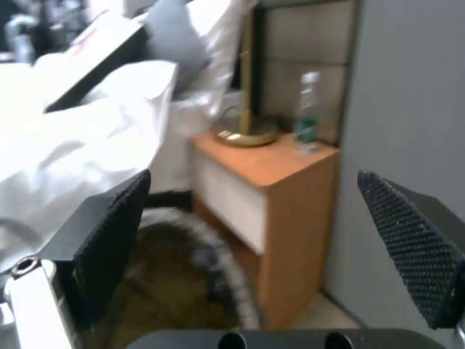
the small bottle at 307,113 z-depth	25.1 inches
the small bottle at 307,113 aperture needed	2.2 inches
